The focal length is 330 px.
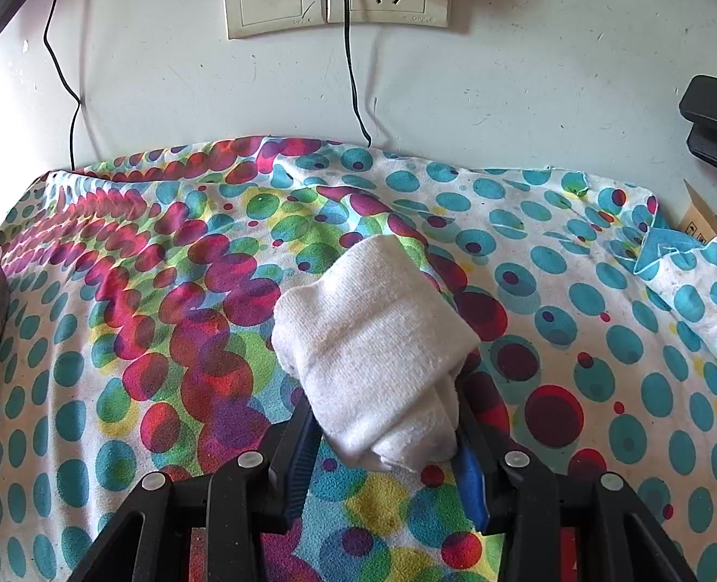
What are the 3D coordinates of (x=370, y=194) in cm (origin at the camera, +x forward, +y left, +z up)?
(20.6, -0.7, 6.1)

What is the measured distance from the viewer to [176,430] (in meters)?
0.118

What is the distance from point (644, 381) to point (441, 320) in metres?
0.126

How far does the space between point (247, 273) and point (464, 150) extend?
0.621 feet

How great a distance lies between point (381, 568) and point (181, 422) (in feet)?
0.324

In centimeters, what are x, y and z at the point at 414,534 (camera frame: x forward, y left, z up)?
(9.0, -1.8, -8.2)

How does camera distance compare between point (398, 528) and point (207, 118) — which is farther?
point (207, 118)

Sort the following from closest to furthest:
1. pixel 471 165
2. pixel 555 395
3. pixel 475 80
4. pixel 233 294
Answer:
1. pixel 555 395
2. pixel 233 294
3. pixel 475 80
4. pixel 471 165

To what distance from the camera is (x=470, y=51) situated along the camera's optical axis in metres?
0.181

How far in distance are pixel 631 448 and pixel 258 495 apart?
0.484 ft

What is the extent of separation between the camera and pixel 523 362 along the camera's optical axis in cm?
13.2

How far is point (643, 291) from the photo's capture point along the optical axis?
0.511ft

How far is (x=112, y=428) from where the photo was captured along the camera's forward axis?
4.57 inches

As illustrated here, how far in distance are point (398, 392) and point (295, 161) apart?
20.1 centimetres

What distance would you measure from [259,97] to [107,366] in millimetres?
232

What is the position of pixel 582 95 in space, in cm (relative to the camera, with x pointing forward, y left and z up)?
(17.5, -16.3, 15.2)

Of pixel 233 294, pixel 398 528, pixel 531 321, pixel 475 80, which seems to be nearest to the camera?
pixel 398 528

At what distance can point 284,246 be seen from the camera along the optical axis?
0.192 meters

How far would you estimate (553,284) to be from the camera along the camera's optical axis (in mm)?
163

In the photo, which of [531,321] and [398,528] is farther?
[531,321]

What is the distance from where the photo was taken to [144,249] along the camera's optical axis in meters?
0.202

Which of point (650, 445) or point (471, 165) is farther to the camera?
point (471, 165)

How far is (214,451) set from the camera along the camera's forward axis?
11.2 centimetres
